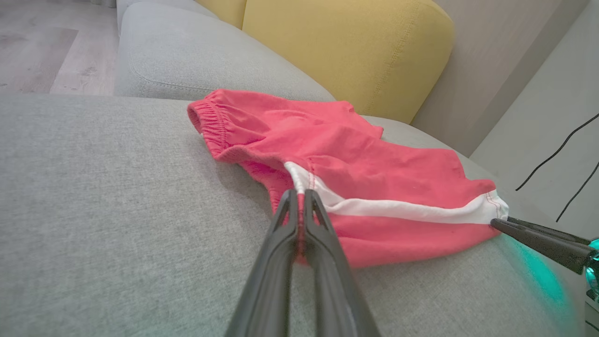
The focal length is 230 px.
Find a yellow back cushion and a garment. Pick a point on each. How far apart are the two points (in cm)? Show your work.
Yellow back cushion: pixel (368, 46), depth ≈ 68.5 cm
Garment: pixel (412, 213), depth ≈ 18.3 cm
Difference in the image plane ≈ 44.7 cm
Depth difference = 68.5 - 18.3 = 50.2 cm
Straight-line distance = √(difference in the image plane² + depth difference²) = √(44.7² + 50.2²) = 67.2 cm
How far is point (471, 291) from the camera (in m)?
0.180
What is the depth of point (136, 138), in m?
0.190
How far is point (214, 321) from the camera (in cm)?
10.5
